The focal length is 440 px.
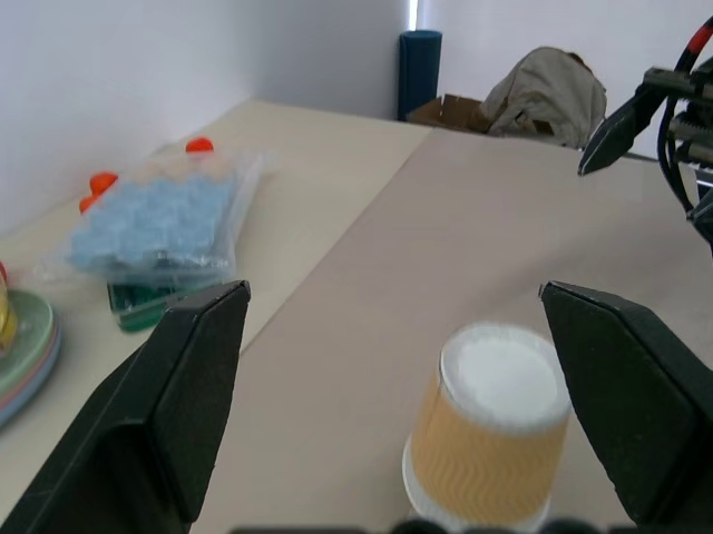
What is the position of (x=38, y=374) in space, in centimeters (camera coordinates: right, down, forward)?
(-25.8, 8.5, 35.1)

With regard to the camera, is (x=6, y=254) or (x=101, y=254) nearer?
(x=101, y=254)

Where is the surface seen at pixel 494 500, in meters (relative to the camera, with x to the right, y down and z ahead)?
(0.067, 0.114, 0.215)

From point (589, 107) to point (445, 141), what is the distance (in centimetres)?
61.8

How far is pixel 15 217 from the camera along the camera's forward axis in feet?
1.84

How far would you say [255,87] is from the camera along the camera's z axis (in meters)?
0.92

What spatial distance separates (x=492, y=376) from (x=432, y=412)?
1.45 inches

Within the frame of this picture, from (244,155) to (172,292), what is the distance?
9.47 inches

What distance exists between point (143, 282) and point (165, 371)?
1.294 feet

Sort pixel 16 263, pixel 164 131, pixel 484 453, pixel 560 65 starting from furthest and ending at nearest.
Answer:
pixel 560 65 > pixel 164 131 > pixel 16 263 > pixel 484 453

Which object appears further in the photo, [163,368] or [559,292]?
[559,292]

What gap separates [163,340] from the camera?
0.07m

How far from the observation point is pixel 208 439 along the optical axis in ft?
0.25

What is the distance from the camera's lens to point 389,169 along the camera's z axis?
660 mm

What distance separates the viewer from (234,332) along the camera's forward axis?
3.56 inches

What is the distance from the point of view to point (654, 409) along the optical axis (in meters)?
0.07

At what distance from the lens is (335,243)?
518 mm

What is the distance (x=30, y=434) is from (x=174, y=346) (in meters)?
0.36

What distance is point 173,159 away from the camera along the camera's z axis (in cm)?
59.9

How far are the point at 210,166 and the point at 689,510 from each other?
1.938 ft

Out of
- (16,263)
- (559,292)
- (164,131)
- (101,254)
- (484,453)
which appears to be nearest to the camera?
(559,292)

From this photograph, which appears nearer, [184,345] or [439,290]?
[184,345]

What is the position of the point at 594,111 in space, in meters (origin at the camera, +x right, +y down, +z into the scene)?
(0.607, -0.406, 1.117)
